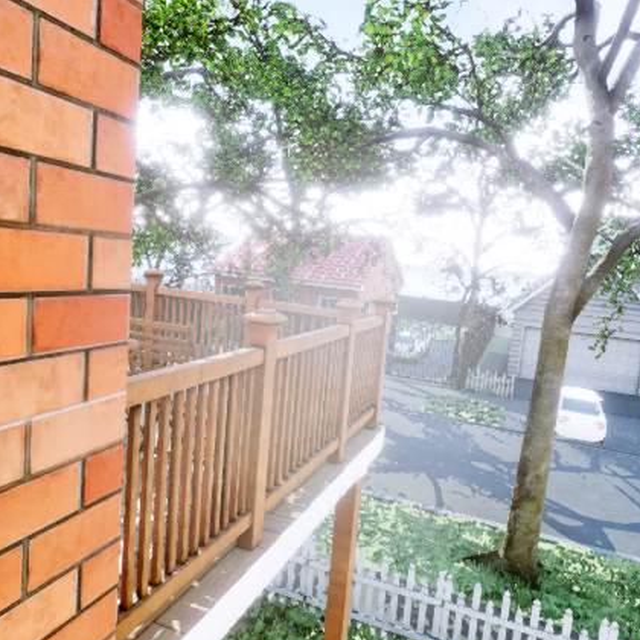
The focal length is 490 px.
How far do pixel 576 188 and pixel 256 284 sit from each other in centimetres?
737

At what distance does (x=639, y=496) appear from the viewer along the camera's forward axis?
12084 millimetres

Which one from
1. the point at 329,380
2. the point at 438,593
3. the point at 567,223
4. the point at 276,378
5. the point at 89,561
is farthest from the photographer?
the point at 567,223

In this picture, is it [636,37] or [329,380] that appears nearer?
[329,380]

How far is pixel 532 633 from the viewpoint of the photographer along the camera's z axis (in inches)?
237

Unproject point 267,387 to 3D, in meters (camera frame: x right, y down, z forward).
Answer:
(-0.22, 0.30, 2.22)

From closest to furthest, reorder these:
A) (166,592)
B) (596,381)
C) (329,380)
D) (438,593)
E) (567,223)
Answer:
(166,592)
(329,380)
(438,593)
(567,223)
(596,381)

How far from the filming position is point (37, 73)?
93cm

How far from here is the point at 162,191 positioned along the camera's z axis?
1355 centimetres

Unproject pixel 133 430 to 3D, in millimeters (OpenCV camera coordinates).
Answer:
(-560, 337, 1544)

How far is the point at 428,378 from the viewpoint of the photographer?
22884 millimetres

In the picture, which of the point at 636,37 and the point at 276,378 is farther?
the point at 636,37

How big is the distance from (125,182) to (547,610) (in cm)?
916

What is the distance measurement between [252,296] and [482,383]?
1856 cm

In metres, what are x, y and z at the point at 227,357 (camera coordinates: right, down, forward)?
(-0.35, 0.15, 1.93)

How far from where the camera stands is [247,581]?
7.10 feet

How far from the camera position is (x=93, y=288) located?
1.10 meters

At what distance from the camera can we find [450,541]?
9.53 metres

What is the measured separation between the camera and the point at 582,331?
20.7 m

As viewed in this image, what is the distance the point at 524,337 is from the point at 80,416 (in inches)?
909

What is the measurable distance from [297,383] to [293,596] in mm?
6122

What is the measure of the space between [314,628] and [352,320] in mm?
5746
